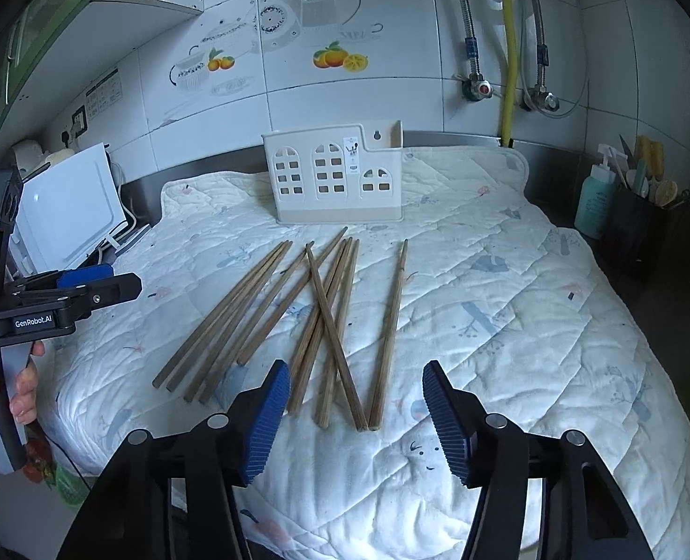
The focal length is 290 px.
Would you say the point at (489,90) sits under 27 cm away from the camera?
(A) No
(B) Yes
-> (A)
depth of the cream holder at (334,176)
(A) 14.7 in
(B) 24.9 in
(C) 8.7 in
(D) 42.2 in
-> (A)
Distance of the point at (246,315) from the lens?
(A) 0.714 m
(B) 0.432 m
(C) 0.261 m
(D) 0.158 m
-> (C)
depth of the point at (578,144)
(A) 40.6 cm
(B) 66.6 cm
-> (A)
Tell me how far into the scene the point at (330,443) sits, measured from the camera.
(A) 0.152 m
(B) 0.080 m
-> (A)
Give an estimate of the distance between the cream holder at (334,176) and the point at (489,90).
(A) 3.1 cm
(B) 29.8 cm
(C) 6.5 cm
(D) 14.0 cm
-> (B)
